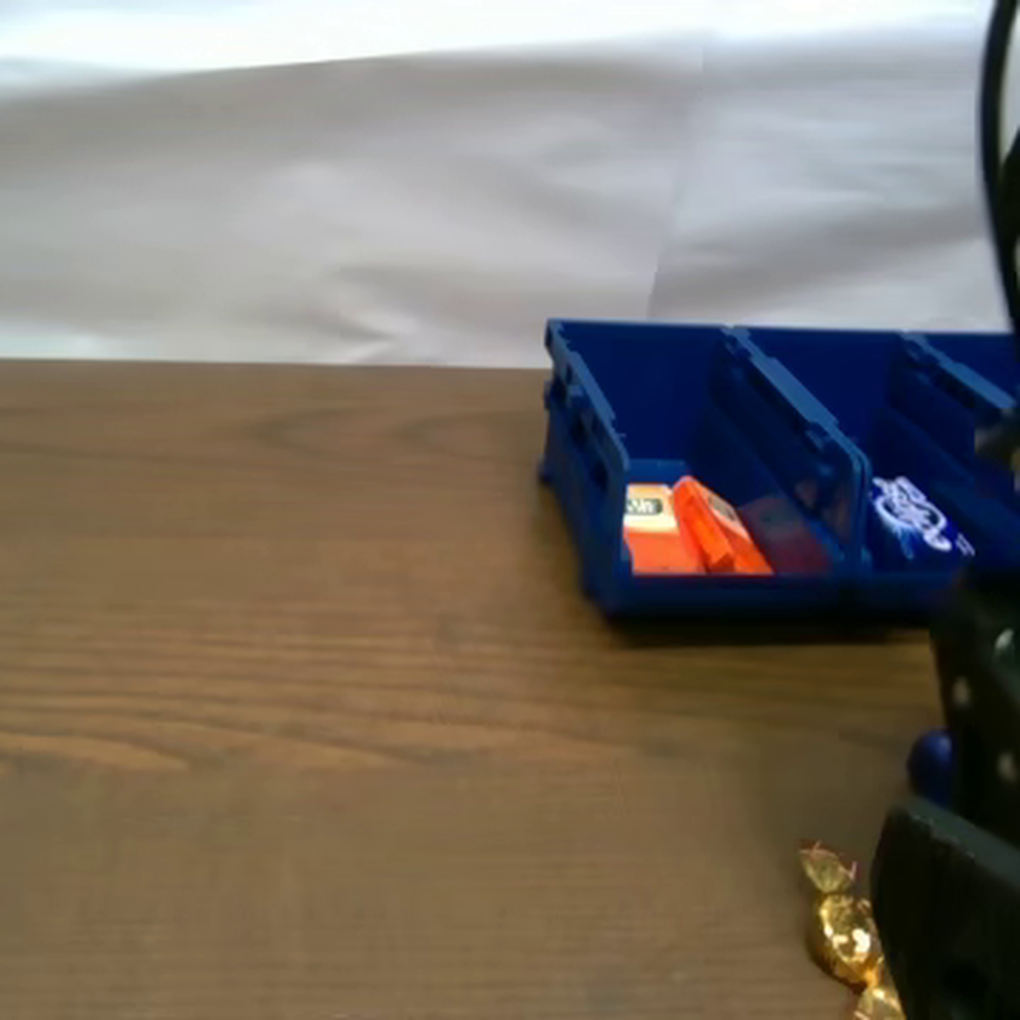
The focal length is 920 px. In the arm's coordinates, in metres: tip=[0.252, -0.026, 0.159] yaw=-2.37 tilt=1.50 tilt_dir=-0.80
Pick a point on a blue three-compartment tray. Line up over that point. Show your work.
Blue three-compartment tray: at (780, 412)
Going straight down, the gripper lands: below the picture
Error right in the picture ≈ 0.152 m
Error up in the picture ≈ 0.328 m
Picture right, in the arm's axes = (cos(yaw), sin(yaw)) = (cos(-2.37), sin(-2.37)) = (-0.717, -0.697)
Picture up, in the arm's axes = (-sin(yaw), cos(yaw)) = (0.697, -0.717)
Move = error right · picture right + error up · picture up = 0.152 · (-0.717, -0.697) + 0.328 · (0.697, -0.717) = (0.120, -0.341) m
Goal = tip + move = (0.252, -0.026) + (0.120, -0.341) = (0.372, -0.367) m
Distance to move = √(0.120² + (-0.341)²) = 0.361 m
Lined up before the move (within 0.02 m)? 0.361 ≥ 0.02, so no
